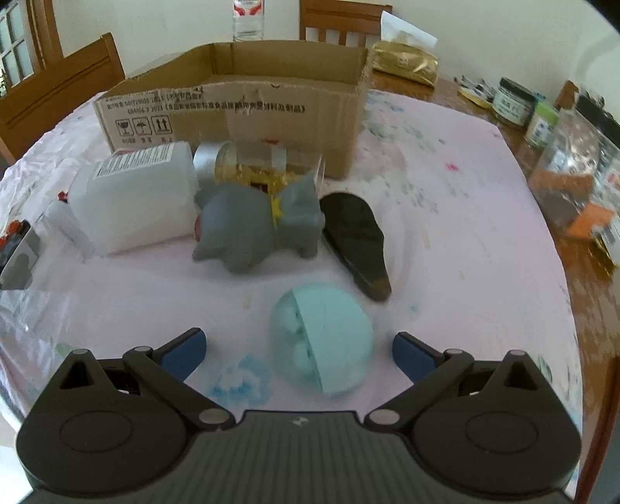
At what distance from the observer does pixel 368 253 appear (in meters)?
0.173

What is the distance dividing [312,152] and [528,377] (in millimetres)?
192

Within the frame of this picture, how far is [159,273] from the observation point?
0.173 meters

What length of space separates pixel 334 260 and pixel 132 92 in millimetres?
287

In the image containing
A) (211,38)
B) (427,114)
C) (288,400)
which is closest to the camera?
(288,400)

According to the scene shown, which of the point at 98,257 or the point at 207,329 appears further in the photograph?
the point at 98,257

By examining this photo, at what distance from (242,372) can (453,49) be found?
1.433 meters

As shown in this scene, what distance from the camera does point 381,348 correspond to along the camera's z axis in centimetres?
14.9

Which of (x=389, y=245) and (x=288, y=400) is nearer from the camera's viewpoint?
(x=288, y=400)

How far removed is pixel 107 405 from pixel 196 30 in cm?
160.3

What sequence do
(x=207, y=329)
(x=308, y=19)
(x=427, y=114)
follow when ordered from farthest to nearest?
(x=308, y=19) > (x=427, y=114) > (x=207, y=329)

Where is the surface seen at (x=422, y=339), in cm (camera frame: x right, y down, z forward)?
(7.0, 4.2, 15.2)

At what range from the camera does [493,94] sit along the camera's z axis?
41.8 centimetres

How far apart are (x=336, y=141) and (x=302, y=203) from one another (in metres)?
0.072

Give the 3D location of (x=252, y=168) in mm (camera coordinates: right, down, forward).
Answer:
(-32, -66, 186)

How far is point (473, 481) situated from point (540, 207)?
1.068ft

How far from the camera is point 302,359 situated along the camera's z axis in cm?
13.0

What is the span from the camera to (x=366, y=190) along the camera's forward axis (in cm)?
22.2

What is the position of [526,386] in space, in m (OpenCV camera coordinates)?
(0.068, 0.036, 0.060)

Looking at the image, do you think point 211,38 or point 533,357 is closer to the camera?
point 533,357

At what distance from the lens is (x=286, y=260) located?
0.182m

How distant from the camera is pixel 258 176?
18.5cm

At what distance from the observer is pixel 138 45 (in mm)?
1061
